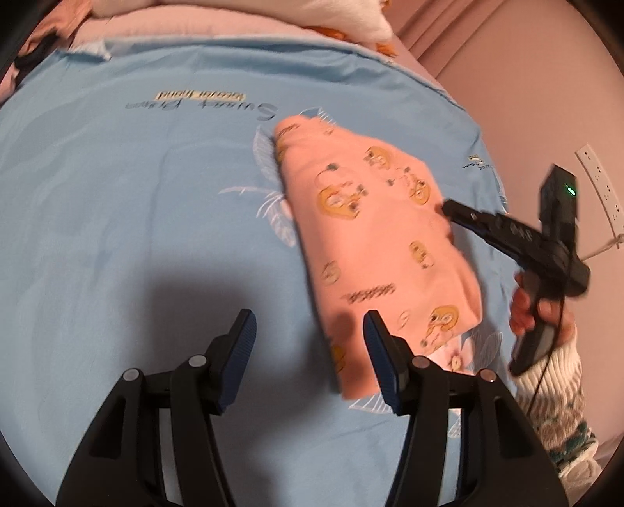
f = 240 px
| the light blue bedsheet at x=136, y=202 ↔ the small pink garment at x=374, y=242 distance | 7in. |
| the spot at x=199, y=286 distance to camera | 5in. |
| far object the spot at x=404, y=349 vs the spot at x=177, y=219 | The spot at x=177, y=219. |
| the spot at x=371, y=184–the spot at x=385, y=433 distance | 8in. |
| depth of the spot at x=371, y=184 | 7in. |
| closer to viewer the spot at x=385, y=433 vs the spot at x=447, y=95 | The spot at x=385, y=433. |
